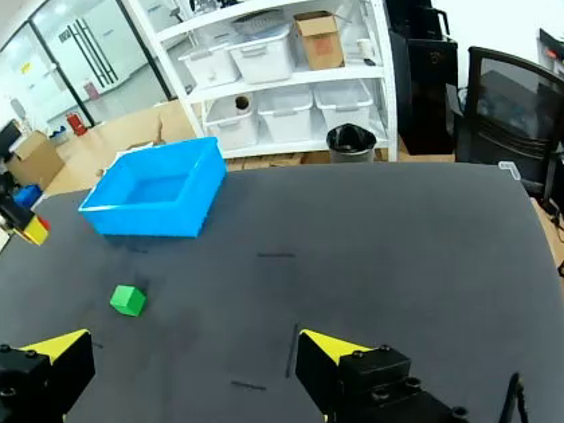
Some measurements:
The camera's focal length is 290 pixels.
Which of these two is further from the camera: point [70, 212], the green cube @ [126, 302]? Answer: Of point [70, 212] and the green cube @ [126, 302], the one sitting further away is point [70, 212].
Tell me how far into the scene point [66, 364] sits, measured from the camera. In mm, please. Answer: Measured from the camera, point [66, 364] is 64mm away.
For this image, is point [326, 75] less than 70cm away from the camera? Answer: no
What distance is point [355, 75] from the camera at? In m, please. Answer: In this image, the depth of point [355, 75] is roughly 1.237m.
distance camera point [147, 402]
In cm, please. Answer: The distance from the camera to point [147, 402] is 22.8cm.
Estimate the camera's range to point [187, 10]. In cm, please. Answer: In this image, the depth of point [187, 10] is roughly 123.5cm.
